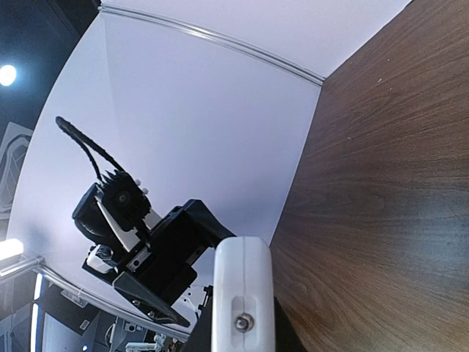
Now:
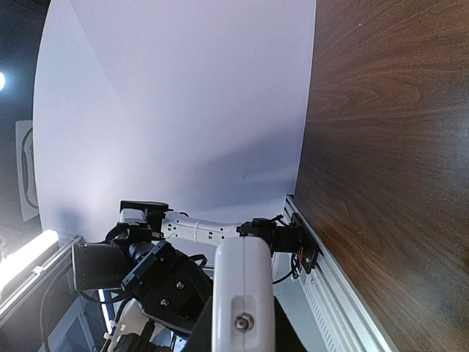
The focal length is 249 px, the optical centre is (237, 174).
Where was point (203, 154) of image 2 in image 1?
hidden
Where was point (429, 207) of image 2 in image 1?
[377, 291]
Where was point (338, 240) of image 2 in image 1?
[294, 317]
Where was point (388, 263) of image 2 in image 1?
[337, 336]
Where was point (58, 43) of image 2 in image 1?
[82, 70]
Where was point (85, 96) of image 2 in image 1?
[90, 129]
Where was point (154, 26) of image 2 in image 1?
[171, 88]
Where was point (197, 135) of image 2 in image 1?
[182, 200]
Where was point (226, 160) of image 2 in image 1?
hidden
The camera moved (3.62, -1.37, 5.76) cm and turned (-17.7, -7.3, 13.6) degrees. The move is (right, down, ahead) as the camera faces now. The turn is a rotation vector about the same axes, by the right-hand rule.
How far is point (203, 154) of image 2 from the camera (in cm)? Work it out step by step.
Match in image 1: hidden, so can't triangulate
Depth by eye ≈ 72.0 cm
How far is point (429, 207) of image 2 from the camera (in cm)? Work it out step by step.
Match in image 1: (377, 291)
Lens distortion: too large to triangulate
Depth by eye ≈ 19.6 cm
